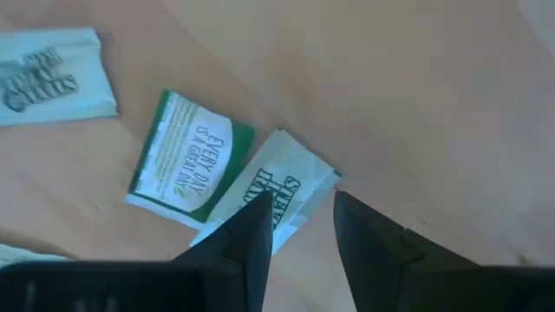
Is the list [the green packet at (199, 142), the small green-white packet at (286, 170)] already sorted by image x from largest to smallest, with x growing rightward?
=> no
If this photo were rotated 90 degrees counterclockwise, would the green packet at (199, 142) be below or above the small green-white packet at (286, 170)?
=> below
